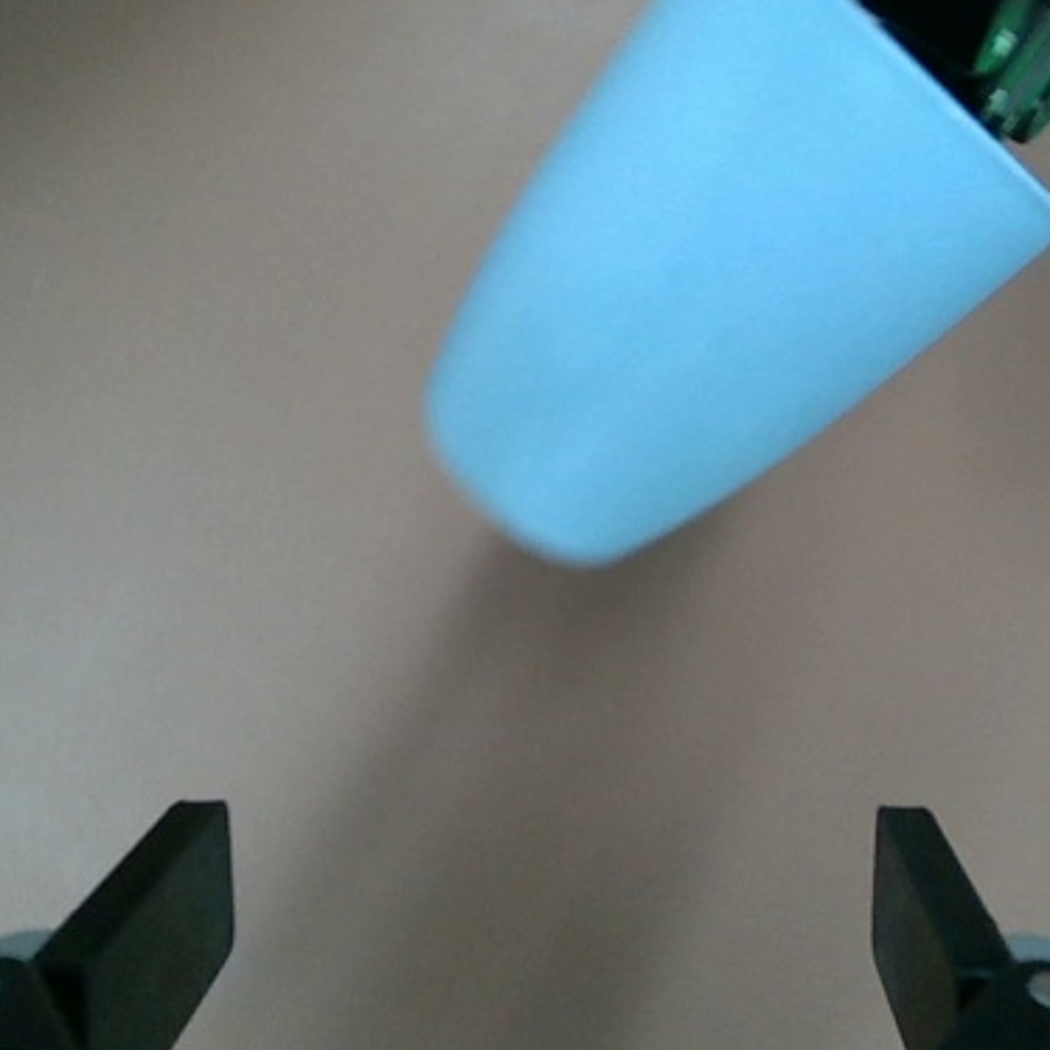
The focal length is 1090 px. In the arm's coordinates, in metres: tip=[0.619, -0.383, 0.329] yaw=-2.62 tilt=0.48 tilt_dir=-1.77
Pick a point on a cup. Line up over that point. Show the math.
Cup: pixel (731, 262)
Going straight down, the gripper lands at: (355, 750)
Gap right in the image ≈ 0.045 m
Gap up in the image ≈ 0.108 m
Image right, in the arm's axes = (cos(yaw), sin(yaw)) = (cos(-2.62), sin(-2.62)) = (-0.867, -0.498)
Image up, in the arm's axes = (-sin(yaw), cos(yaw)) = (0.498, -0.867)
Move = gap right · image right + gap up · image up = 0.045 · (-0.867, -0.498) + 0.108 · (0.498, -0.867) = (0.015, -0.116) m
Goal = tip + move = (0.619, -0.383) + (0.015, -0.116) = (0.634, -0.499) m
Length of the move = √(0.015² + (-0.116)²) = 0.117 m
Lined up to begin with (within 0.02 m)? 0.117 ≥ 0.02, so no
